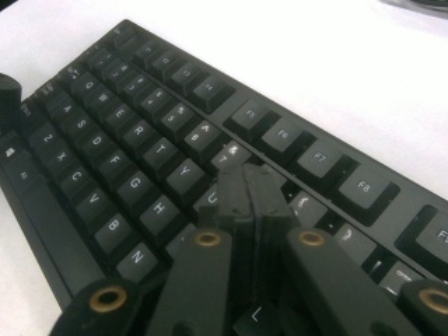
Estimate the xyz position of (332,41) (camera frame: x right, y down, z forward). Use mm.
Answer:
(65, -76, 184)

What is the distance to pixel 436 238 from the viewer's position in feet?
0.319

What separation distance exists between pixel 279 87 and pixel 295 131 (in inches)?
2.16

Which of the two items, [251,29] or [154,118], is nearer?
[154,118]

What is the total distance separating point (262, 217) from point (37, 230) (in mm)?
118

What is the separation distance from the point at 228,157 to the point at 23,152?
0.397ft

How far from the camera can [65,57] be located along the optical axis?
0.239 m

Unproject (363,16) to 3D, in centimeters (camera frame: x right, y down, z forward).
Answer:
(8.6, -9.4, 18.9)

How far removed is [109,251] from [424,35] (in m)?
0.197

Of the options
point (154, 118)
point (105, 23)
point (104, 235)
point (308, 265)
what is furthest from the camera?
point (105, 23)

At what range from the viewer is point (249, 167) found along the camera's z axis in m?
0.107

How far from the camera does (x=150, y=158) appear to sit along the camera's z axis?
0.140m

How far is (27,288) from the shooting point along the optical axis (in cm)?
14.4

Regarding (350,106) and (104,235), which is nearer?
(104,235)

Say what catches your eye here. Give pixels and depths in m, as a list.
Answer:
- keys (164, 157): 0.138 m

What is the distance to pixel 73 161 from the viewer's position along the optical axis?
0.503 feet

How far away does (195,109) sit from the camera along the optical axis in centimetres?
15.2

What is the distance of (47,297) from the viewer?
140mm
